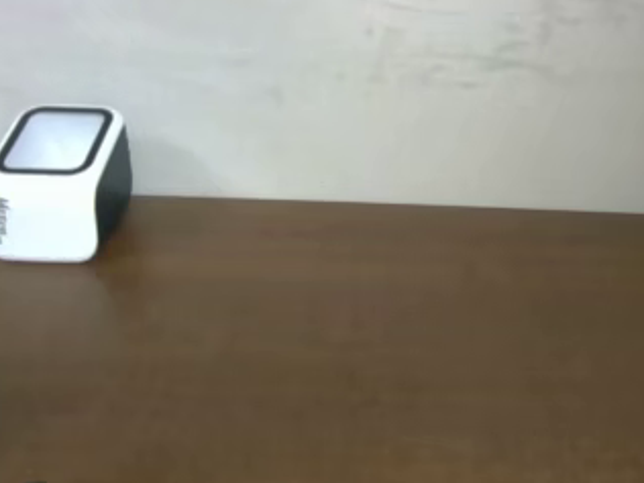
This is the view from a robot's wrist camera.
What is the distance between the surface at 638,229 and the surface at 614,469, measured point to point (millimeters)? Tell me briefly.
Answer:
Looks like 321 millimetres.
What is the distance between the surface at 204,365 and the surface at 323,76, measured point to point (millimeters)? Tell me briefly.
Answer:
Looks like 294 millimetres.
What is the distance between the surface at 396,233 and the surface at 15,227, measured point to point (millimeters)? Tell me briefly.
Answer:
Looks like 300 millimetres.
i need the depth for the surface at 204,365
(Unit: millimeters) Tell me briefly.
Answer:
Roughly 410 millimetres from the viewpoint.
Looking at this photo, is the surface at 449,343 farther from the camera than the surface at 323,76? (yes/no)
Answer:
No.
